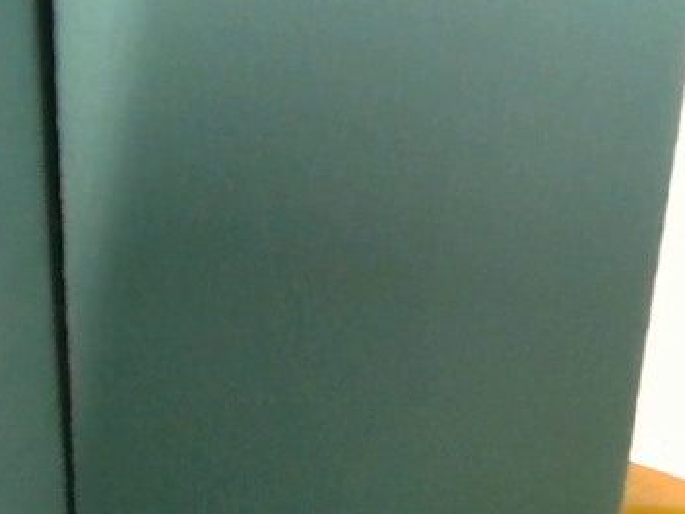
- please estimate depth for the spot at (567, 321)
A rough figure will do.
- About 2 inches
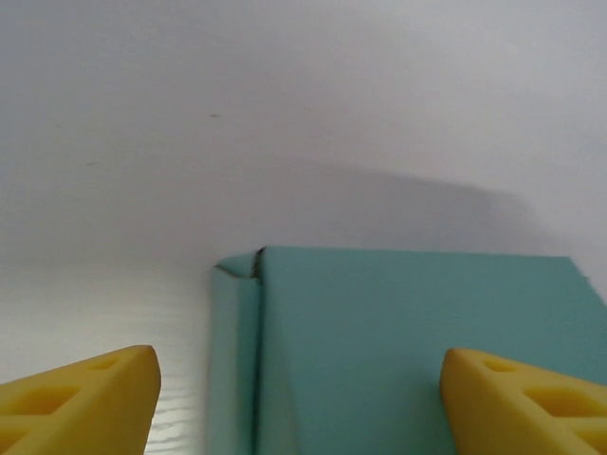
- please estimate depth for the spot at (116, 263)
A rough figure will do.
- About 5 inches
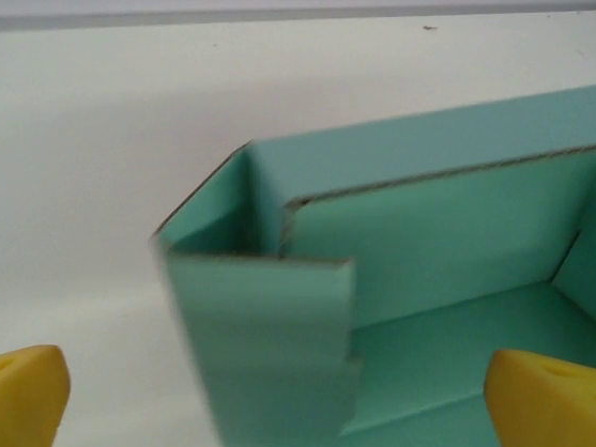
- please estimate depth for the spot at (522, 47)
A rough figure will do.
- About 22 inches
